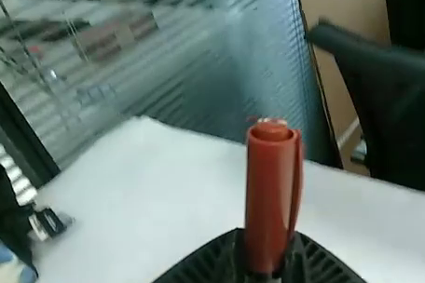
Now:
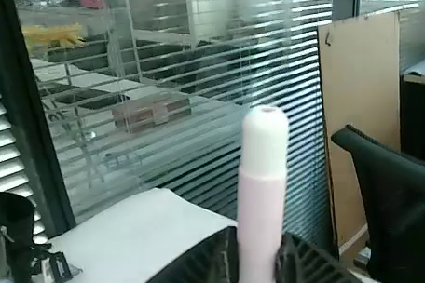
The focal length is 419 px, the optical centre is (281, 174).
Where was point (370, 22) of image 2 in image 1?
out of view
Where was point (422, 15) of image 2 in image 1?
out of view
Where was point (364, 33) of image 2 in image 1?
out of view
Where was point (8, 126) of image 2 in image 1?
out of view
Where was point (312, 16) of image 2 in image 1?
out of view
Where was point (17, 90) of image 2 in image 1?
out of view
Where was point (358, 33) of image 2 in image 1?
out of view
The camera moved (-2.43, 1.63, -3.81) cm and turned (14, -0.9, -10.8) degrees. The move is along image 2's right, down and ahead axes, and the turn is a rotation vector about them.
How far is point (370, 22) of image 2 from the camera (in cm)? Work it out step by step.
Same point in image 1: out of view, so can't triangulate
Estimated depth ≈ 106.3 cm
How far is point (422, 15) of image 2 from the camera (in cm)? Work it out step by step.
Same point in image 1: out of view, so can't triangulate
Estimated depth ≈ 148.9 cm
